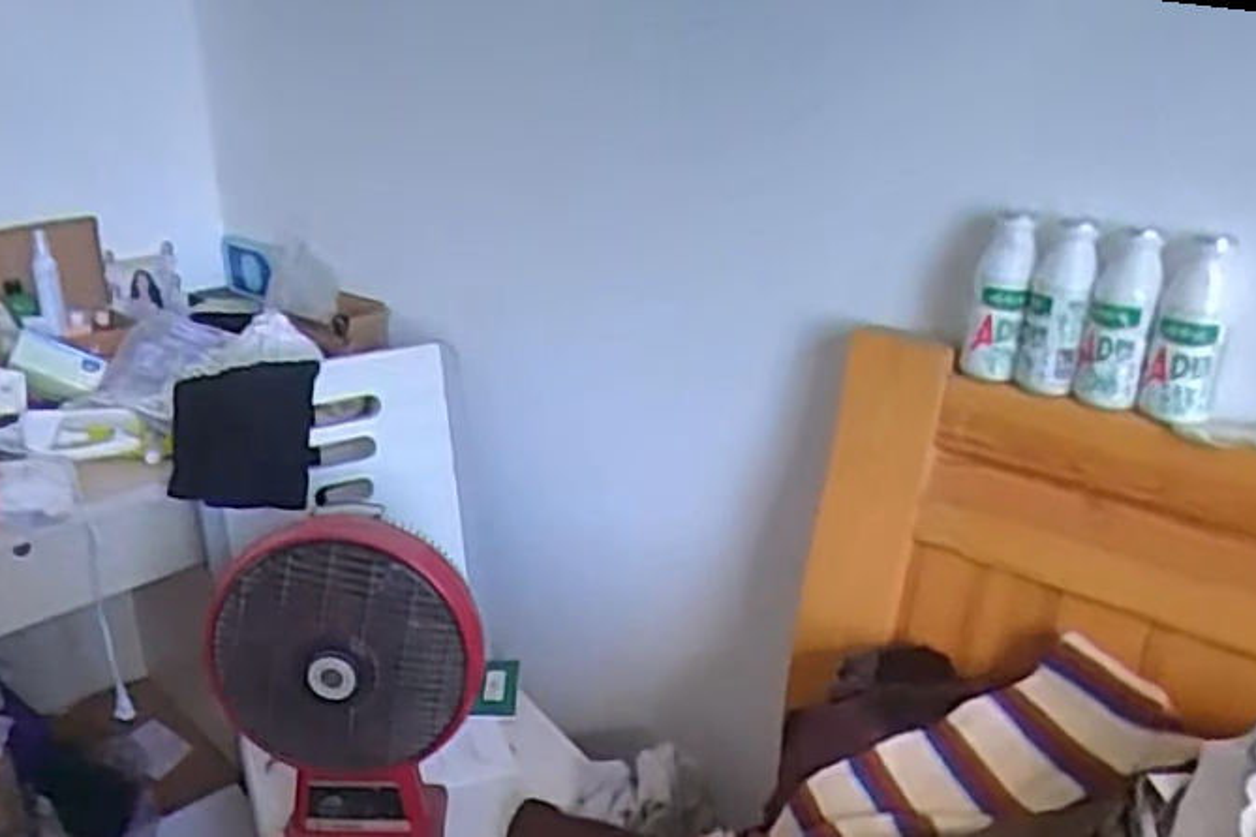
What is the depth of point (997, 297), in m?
0.919
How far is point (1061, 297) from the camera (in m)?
0.891
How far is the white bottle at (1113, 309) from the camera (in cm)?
87.6
